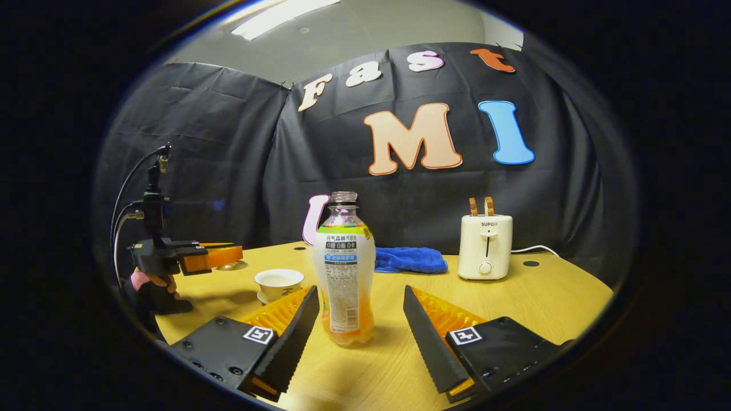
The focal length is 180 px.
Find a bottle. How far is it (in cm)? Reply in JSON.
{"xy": [344, 247], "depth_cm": 15.5}
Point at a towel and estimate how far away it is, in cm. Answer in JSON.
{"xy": [402, 258], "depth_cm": 50.4}
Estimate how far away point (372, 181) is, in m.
0.772
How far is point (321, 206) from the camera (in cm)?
85.6
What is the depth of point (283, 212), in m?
1.013
